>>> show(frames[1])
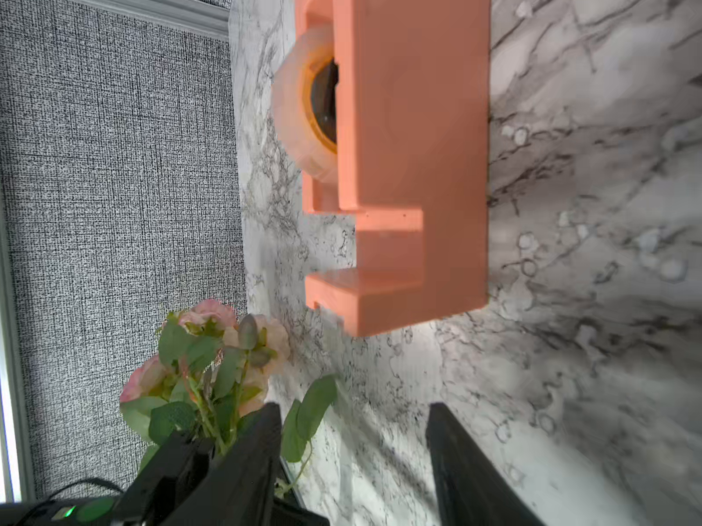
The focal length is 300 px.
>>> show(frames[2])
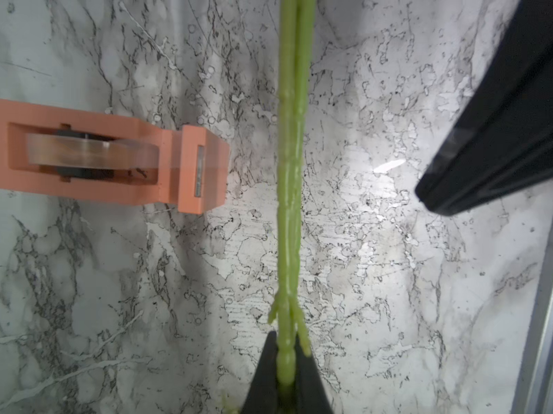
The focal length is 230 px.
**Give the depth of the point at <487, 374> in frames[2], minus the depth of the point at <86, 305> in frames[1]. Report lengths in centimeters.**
-37.9 cm

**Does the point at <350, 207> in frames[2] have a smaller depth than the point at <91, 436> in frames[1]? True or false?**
True

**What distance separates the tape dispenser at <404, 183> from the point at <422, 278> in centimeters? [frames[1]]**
About 3.0 cm

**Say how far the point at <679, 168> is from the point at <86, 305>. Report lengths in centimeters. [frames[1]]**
About 77.6 cm

